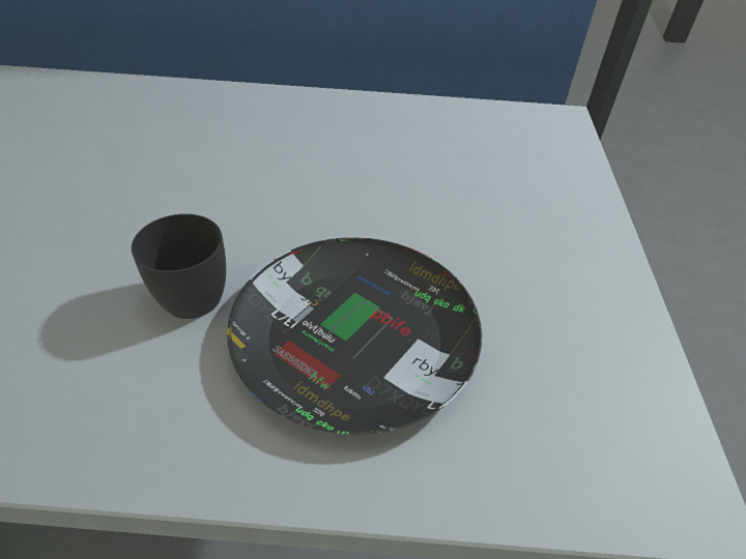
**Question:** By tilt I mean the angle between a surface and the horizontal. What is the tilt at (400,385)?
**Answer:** 0 deg

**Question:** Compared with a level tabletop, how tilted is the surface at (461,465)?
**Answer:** 0 deg

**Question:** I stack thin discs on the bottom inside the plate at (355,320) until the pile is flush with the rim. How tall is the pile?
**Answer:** 17 millimeters

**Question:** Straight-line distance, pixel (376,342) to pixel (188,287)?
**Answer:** 150 millimeters

